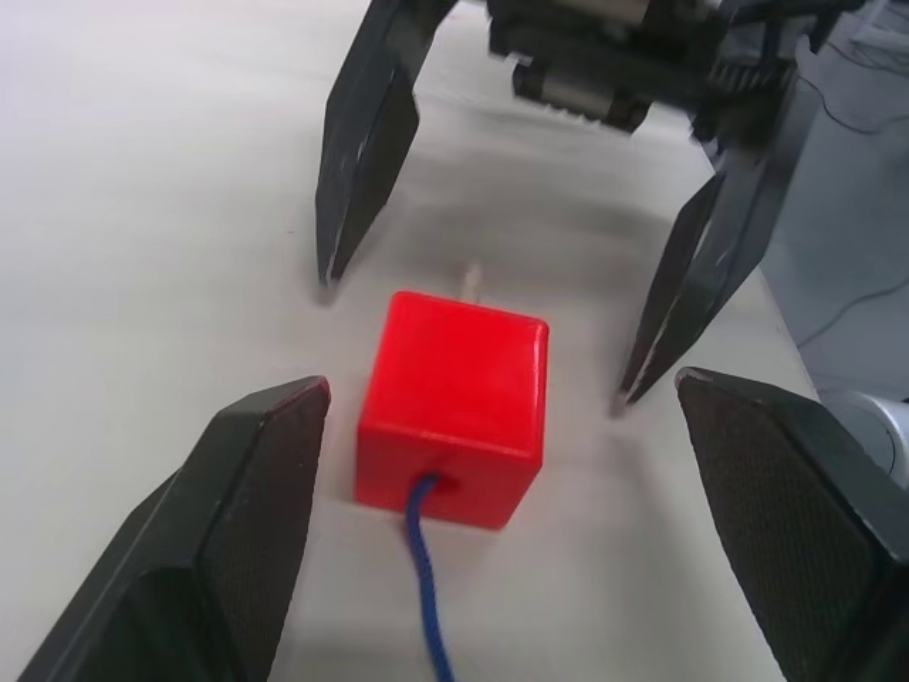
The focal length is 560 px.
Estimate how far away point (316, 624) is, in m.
0.089
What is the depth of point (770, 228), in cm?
11.6
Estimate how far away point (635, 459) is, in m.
0.118
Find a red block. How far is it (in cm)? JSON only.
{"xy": [456, 398], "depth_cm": 9.1}
